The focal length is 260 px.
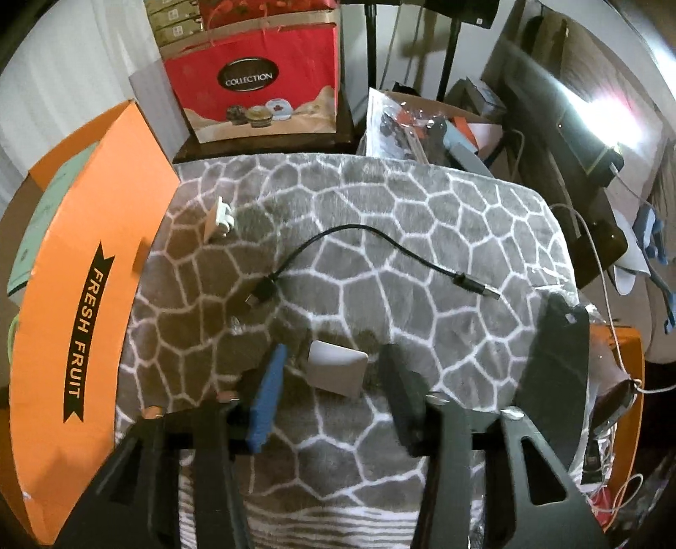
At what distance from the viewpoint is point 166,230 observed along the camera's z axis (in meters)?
0.168

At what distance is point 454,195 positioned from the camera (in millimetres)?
177

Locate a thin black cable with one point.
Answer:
(356, 226)

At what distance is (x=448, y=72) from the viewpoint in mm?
537

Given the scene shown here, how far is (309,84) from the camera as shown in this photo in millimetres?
381

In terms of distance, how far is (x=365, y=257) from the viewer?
0.156m

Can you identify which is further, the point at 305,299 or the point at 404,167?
the point at 404,167

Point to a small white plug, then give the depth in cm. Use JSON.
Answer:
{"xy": [222, 218], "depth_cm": 14.9}

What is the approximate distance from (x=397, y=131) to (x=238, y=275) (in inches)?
18.24

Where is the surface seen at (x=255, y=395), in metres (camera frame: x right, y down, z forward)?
(-0.025, 0.038, 0.077)

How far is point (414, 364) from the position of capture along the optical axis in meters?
0.129

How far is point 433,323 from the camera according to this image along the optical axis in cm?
13.8

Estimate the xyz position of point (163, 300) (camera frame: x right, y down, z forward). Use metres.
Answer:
(-0.112, 0.013, 0.146)

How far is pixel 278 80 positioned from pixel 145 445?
0.525 meters

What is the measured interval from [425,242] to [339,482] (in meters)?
0.151

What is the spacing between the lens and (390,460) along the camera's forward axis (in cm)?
10.8

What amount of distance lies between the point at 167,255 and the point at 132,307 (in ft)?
0.151

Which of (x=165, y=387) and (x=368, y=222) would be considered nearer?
(x=165, y=387)

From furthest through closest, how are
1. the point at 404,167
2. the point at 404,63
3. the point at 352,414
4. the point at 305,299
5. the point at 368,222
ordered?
the point at 404,63, the point at 404,167, the point at 368,222, the point at 305,299, the point at 352,414
